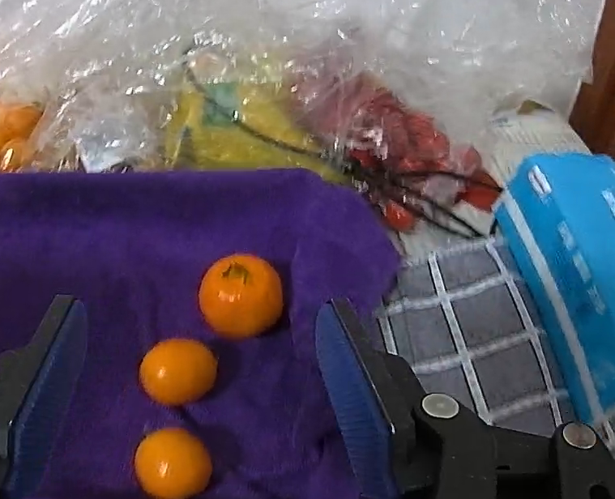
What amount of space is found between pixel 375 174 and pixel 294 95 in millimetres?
75

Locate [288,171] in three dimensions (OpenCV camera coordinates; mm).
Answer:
(-11, -47, 300)

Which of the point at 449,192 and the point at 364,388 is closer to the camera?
the point at 364,388

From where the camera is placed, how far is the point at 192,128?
0.32 metres

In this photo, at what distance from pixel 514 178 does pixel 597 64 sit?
29.3 cm

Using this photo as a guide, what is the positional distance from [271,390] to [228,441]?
3.4 centimetres

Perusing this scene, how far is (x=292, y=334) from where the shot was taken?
26.2 centimetres

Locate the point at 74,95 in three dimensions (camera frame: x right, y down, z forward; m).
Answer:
(-0.163, -0.108, 0.315)

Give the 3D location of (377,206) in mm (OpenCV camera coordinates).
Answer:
(47, -27, 328)

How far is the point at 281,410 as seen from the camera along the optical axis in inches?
9.49

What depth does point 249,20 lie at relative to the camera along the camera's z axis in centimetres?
28.1

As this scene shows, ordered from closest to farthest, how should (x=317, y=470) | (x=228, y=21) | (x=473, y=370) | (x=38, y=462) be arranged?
(x=38, y=462), (x=317, y=470), (x=473, y=370), (x=228, y=21)

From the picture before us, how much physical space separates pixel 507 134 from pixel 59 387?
41.9 cm

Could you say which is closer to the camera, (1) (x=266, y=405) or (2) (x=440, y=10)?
(1) (x=266, y=405)

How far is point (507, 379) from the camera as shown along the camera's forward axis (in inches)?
10.01

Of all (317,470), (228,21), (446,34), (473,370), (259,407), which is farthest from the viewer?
(446,34)

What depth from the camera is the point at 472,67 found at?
356 millimetres

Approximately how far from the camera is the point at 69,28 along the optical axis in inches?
11.91

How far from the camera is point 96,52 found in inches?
12.19

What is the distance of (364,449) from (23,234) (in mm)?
285

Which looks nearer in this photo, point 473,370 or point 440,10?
point 473,370

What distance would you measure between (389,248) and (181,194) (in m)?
0.13

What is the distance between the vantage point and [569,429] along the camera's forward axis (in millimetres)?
78
